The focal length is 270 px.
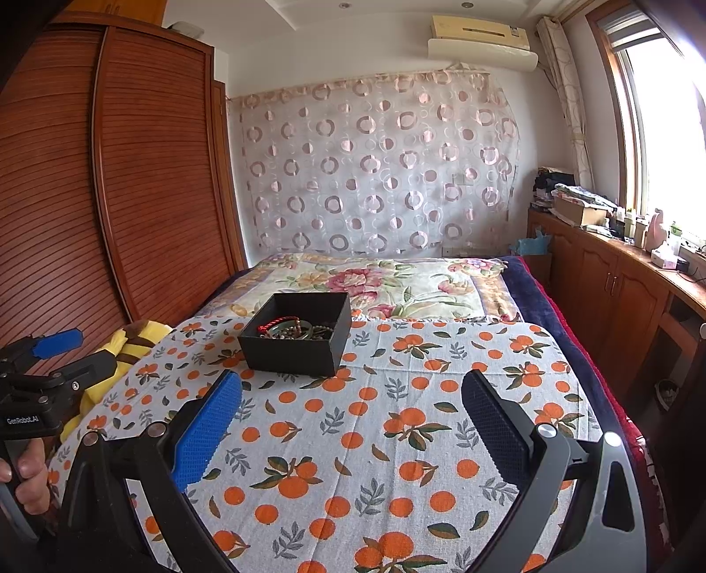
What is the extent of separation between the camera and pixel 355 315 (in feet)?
2.950

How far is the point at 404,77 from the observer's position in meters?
1.537

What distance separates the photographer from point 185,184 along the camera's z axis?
0.995 metres

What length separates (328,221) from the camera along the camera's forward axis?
7.130 feet

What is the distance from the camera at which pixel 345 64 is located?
1.564m

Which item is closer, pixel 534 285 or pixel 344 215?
pixel 534 285

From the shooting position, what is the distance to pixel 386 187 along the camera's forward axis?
1973 millimetres

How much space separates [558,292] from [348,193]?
67.67 inches

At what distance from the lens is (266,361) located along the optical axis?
335 millimetres

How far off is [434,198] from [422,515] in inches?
82.55

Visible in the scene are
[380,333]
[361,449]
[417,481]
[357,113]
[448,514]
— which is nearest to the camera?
[448,514]

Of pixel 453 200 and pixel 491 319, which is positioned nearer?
pixel 491 319

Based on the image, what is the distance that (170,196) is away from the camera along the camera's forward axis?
0.914m

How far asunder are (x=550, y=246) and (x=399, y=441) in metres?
1.892

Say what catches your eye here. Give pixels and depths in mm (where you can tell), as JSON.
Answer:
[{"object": "yellow striped plush toy", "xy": [118, 353]}, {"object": "wooden wardrobe", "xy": [110, 176]}, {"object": "black open box", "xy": [293, 353], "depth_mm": 318}, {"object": "orange-patterned cloth", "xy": [397, 441], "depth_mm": 234}]

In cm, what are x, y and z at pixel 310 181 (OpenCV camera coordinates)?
(-33.1, -94.0, 204.6)

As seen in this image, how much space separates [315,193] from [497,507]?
2.225 m

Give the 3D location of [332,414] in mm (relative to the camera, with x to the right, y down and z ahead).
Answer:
(-21, 127, 274)
